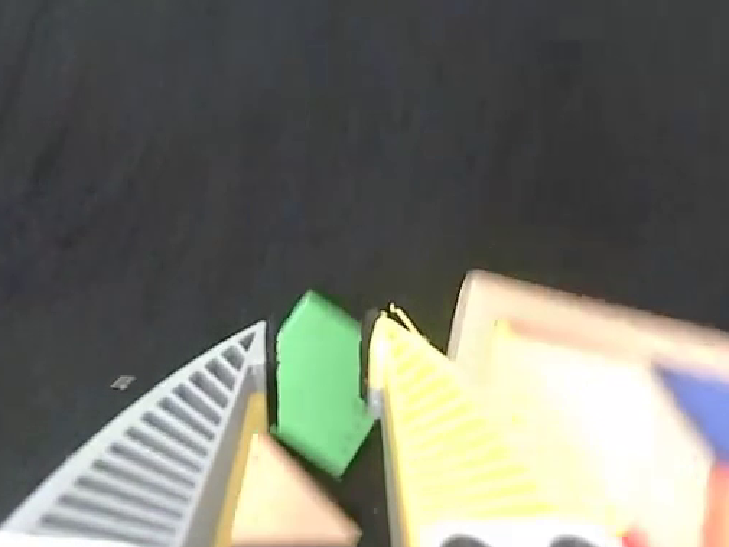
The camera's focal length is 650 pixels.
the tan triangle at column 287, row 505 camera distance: 7.0 inches
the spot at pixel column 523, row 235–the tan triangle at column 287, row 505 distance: 4.1 inches
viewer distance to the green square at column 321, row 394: 6.9 inches
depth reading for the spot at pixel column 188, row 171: 7.2 inches
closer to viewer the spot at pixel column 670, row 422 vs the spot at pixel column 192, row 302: The spot at pixel column 192, row 302
